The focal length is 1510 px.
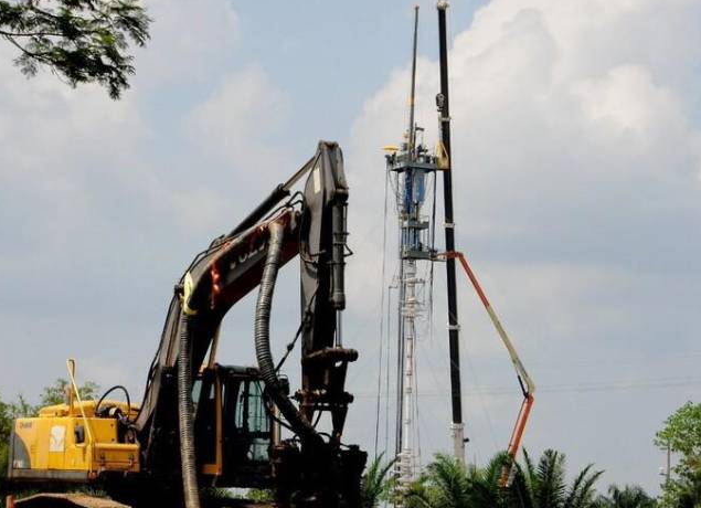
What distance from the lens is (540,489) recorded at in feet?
115

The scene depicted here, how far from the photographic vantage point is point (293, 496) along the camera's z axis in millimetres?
22040

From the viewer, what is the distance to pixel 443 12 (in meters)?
61.8

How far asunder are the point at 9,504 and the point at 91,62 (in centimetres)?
1061

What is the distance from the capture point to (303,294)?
22997mm

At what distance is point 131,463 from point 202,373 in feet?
6.42

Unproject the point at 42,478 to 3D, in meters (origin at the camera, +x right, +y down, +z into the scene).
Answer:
(-5.53, 4.03, 27.02)

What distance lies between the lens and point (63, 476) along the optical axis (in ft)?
86.4

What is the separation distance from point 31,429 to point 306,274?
7572 mm

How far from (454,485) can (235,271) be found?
13452 millimetres

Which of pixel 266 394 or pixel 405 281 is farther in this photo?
pixel 405 281

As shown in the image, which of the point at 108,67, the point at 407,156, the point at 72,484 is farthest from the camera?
the point at 407,156

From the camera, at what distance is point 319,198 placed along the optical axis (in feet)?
76.3

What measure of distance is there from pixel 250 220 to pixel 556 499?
13.5 meters

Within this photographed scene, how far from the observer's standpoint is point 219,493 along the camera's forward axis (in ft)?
89.4

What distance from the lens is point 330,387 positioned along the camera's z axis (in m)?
22.1

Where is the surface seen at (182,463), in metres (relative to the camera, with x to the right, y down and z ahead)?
(-2.70, 3.37, 24.22)

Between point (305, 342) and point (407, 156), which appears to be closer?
point (305, 342)

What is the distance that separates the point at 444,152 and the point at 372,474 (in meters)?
21.7

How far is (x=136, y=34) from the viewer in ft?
70.4

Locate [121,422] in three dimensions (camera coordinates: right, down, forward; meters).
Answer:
(-4.02, 2.96, 26.45)

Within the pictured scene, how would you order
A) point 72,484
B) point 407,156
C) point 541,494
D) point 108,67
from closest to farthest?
1. point 108,67
2. point 72,484
3. point 541,494
4. point 407,156
